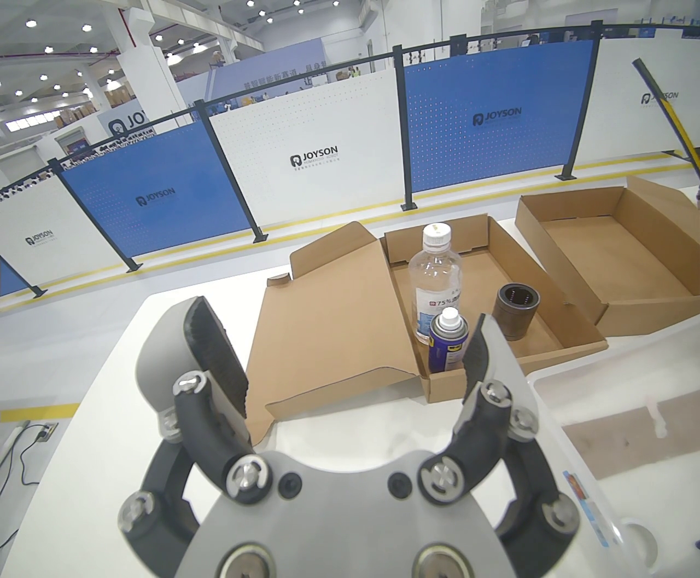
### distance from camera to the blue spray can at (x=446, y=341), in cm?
29.7

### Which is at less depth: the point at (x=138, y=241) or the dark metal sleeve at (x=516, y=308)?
dark metal sleeve at (x=516, y=308)

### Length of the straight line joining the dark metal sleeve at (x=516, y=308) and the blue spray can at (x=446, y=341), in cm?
11.7

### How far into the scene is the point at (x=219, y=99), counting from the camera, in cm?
188.4

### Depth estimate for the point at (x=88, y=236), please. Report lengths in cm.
250.5

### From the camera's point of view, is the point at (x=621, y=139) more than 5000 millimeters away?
No

